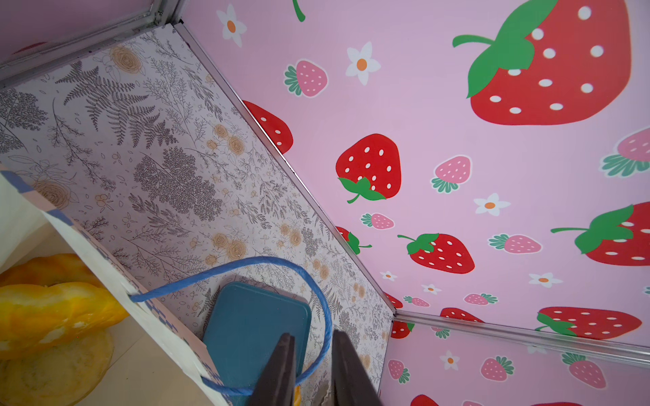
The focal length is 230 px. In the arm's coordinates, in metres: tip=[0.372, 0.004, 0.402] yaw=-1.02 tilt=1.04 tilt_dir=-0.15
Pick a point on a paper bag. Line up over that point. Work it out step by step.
Paper bag: pixel (116, 277)
Spot straight below the gripper: (133, 291)
Gap right in the image ≈ -0.054 m
Gap up in the image ≈ 0.024 m
Image right, in the arm's axes = (cos(yaw), sin(yaw)) = (cos(-1.02), sin(-1.02)) = (0.523, -0.852)
Image up, in the arm's axes = (-sin(yaw), cos(yaw)) = (0.852, 0.523)
Move = gap right × image right + gap up × image up = -0.054 × (0.523, -0.852) + 0.024 × (0.852, 0.523) = (-0.008, 0.059) m
Target = tip + move = (0.372, 0.004) + (-0.008, 0.059) = (0.364, 0.063) m
Distance to move = √((-0.008)² + 0.059²) = 0.060 m
Lined up already (within 0.02 m)? 0.060 ≥ 0.02, so no
